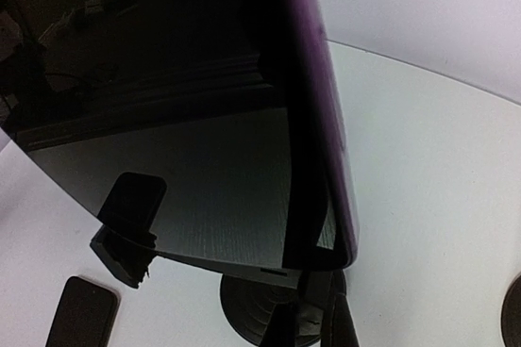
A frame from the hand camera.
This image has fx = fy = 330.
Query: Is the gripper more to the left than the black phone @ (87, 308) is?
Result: no
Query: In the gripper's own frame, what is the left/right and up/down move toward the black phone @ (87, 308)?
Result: left: 21.0 cm, down: 16.9 cm
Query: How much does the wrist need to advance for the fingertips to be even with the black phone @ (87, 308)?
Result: 10.1 cm
